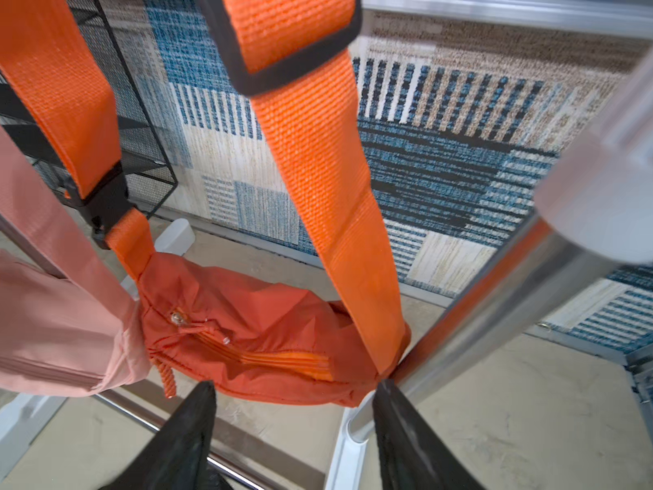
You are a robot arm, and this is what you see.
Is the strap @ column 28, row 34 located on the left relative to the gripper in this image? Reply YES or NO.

YES

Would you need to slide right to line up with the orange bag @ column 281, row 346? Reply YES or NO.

NO

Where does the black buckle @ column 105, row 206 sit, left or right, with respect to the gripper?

left

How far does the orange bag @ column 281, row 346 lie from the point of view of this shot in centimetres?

24.6

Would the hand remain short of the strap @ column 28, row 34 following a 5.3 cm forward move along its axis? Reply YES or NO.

YES

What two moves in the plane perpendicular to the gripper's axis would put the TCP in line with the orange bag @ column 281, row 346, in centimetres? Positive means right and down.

(-1.3, 9.9)

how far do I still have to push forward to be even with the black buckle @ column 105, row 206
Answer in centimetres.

12.6

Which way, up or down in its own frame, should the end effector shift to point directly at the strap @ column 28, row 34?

up

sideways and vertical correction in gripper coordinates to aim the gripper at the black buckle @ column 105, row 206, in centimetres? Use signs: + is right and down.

(-14.0, -2.0)

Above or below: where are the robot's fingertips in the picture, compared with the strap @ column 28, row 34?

below

